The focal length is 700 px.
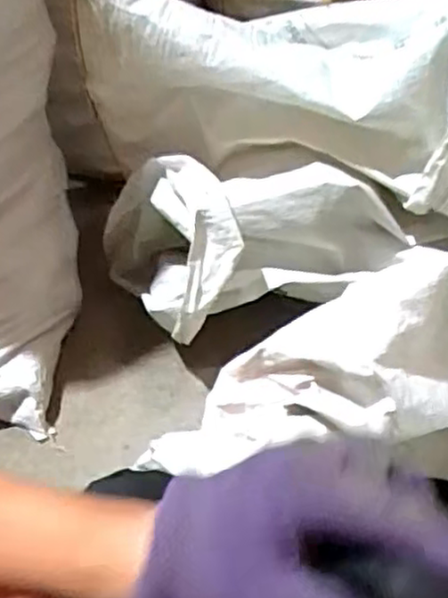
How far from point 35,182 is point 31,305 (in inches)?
6.87

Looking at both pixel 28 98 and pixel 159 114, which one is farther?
pixel 159 114

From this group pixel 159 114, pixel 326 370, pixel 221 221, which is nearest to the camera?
pixel 326 370

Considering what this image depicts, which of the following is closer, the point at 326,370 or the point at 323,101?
the point at 326,370

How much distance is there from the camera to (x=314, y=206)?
0.93m

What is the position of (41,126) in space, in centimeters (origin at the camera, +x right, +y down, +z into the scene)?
(-24.9, -23.6, 100.1)

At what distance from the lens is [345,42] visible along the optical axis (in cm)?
98.0

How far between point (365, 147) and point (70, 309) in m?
0.51

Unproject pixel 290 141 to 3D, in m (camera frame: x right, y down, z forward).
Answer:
(0.096, -0.224, 1.010)

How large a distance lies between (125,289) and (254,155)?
31.2 centimetres

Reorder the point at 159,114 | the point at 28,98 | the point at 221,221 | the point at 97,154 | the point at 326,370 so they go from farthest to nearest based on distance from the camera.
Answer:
the point at 97,154 > the point at 159,114 > the point at 28,98 > the point at 221,221 > the point at 326,370

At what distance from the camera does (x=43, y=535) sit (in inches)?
11.34

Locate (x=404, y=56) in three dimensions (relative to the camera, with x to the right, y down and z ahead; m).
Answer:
(0.239, -0.318, 0.929)

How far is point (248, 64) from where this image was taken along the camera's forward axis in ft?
3.00

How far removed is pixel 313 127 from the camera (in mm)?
973

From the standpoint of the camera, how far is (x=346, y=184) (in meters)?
0.96

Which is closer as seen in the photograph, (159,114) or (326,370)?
(326,370)

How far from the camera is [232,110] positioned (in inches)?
38.79

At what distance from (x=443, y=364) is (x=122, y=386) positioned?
552 mm

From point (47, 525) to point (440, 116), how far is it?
811mm

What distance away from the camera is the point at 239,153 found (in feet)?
3.49

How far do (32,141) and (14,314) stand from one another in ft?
0.79

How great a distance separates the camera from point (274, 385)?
0.57 metres
